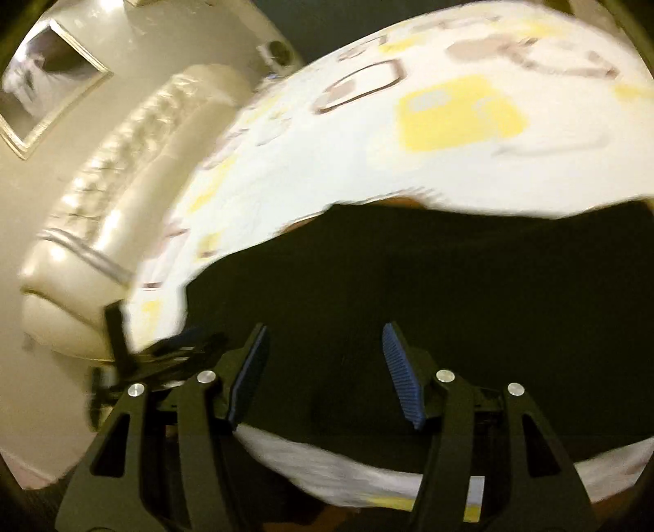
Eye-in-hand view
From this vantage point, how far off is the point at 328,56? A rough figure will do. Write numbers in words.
one hundred eleven centimetres

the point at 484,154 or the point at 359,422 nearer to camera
the point at 359,422

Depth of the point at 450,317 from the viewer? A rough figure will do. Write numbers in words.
seventeen centimetres

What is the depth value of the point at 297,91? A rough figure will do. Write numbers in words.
eighty-six centimetres

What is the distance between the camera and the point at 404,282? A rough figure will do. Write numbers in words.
twenty-one centimetres

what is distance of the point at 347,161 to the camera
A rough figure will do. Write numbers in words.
thirty-six centimetres

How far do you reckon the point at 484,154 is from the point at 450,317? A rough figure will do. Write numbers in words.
nineteen centimetres

